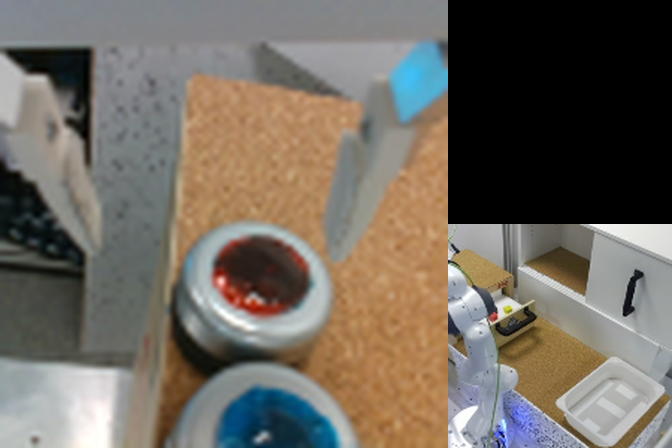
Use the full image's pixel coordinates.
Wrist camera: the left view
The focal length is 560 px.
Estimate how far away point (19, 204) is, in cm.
174.0
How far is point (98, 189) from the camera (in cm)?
124.7
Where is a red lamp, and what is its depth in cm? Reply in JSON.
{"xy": [258, 275], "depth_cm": 23.8}
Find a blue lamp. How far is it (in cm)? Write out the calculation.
Position in the image: (258, 424)
Edges: (189, 406), (339, 406)
Span in pixels = 339 - 189 = 150 px
True span ≈ 5.4 cm
Distance = focal length × true span / span in pixels = 560 × 5.4 / 150 = 20.2 cm
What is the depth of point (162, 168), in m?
1.241
